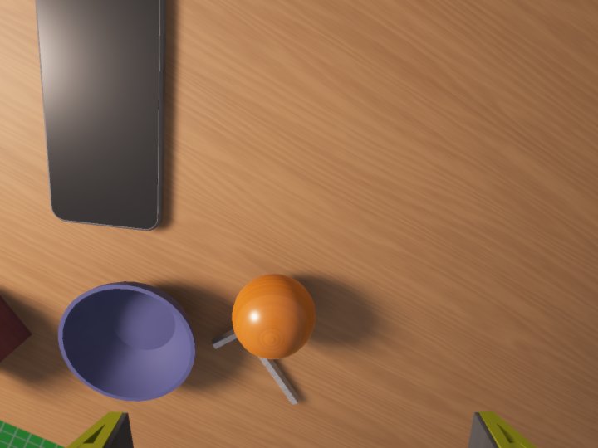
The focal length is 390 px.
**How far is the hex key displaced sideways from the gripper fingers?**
left: 0.025 m

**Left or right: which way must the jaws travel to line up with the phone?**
left

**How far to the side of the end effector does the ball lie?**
left: 0.016 m

